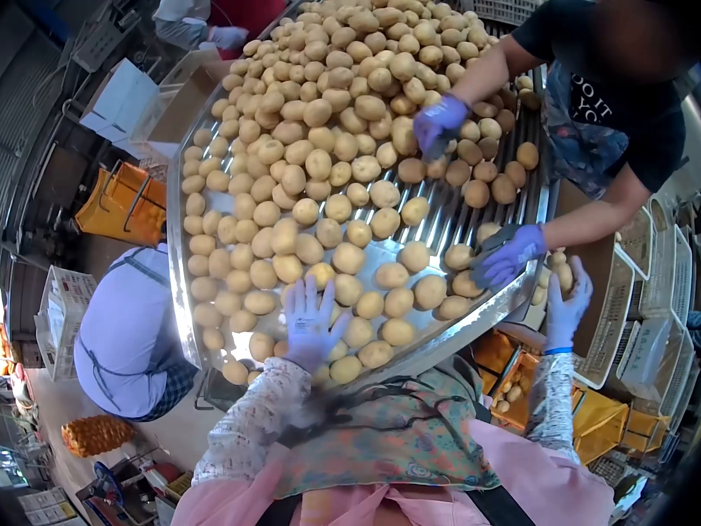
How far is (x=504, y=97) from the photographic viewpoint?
55.7cm

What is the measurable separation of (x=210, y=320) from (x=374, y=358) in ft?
1.29

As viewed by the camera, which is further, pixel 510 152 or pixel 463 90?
pixel 510 152

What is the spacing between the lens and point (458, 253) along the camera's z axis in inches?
19.54

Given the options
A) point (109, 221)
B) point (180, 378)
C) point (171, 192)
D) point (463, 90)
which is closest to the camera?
point (463, 90)

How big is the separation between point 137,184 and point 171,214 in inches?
21.26

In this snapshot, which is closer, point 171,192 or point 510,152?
point 510,152

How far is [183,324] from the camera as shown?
1.840ft

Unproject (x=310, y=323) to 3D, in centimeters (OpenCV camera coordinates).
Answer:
(-7.5, 11.4, 49.5)

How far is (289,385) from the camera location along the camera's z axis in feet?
1.36

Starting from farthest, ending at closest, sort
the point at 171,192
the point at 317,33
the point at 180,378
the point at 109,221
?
the point at 109,221, the point at 180,378, the point at 171,192, the point at 317,33

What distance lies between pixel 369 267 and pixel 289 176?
25.9 cm

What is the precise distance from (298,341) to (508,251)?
1.348 feet

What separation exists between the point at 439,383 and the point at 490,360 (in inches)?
26.19

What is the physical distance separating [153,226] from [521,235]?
5.061 feet

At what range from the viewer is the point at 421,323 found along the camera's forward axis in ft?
1.74

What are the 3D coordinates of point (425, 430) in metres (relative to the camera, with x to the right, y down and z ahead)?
(0.089, 0.192, 0.259)

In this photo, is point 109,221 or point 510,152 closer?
point 510,152

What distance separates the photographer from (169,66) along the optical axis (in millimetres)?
1727

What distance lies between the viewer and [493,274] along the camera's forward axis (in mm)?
435

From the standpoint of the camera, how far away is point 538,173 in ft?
1.72

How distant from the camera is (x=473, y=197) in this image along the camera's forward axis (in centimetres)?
53.2

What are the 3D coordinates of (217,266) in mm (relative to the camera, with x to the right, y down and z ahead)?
(-312, 10, 582)
